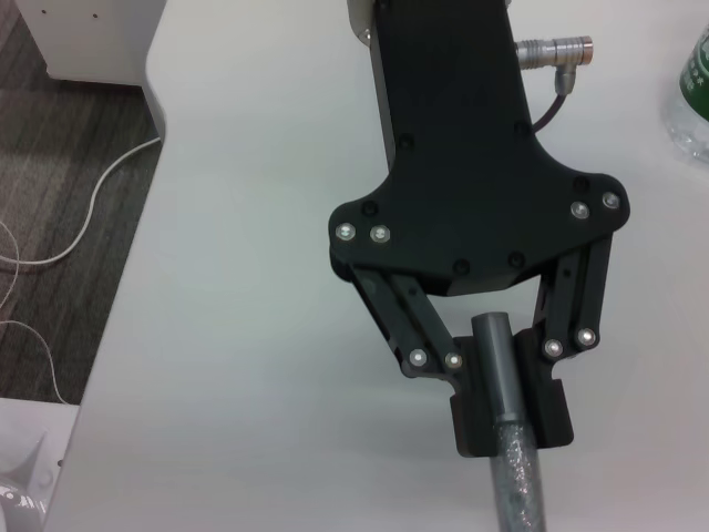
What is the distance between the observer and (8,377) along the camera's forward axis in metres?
1.097

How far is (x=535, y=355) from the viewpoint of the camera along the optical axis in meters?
0.184

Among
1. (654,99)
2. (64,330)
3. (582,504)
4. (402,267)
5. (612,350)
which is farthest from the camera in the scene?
(64,330)

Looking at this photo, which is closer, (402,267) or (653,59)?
(402,267)

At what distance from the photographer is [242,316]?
0.987ft

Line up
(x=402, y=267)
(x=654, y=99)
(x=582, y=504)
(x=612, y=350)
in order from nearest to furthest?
(x=402, y=267), (x=582, y=504), (x=612, y=350), (x=654, y=99)

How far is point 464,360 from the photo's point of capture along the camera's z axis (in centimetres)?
18.5

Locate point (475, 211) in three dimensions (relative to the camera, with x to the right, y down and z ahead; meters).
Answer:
(0.032, -0.016, 0.186)

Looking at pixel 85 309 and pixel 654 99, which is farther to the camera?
pixel 85 309

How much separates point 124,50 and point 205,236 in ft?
3.589

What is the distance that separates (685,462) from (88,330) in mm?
1053

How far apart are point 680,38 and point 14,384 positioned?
3.504 feet

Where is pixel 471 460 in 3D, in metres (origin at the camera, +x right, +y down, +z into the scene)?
(0.044, 0.077, 0.270)

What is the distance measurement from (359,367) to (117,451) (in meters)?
0.103

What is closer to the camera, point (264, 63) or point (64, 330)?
point (264, 63)

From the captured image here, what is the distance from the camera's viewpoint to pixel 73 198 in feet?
4.200

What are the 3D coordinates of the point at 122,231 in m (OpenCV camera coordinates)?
(-0.442, -0.067, 1.245)

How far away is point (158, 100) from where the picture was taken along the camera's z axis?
0.368m

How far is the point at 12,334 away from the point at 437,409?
105.6 centimetres

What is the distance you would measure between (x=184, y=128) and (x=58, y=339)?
89.9 cm

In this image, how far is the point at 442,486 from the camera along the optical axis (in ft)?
0.867

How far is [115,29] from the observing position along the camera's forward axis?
1230 mm

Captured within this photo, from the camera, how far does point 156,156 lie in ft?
4.384
